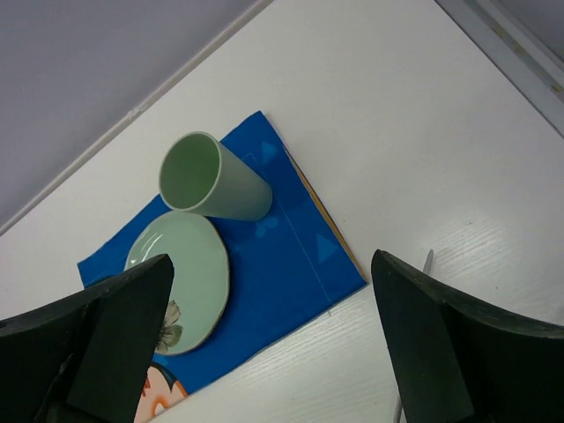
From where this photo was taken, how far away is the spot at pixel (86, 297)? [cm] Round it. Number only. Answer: 9
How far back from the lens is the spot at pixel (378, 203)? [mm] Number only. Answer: 391
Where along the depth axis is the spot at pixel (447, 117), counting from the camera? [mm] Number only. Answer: 378
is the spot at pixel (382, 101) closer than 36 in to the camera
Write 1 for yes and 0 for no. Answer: 1
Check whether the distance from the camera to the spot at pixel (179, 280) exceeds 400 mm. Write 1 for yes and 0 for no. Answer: 1
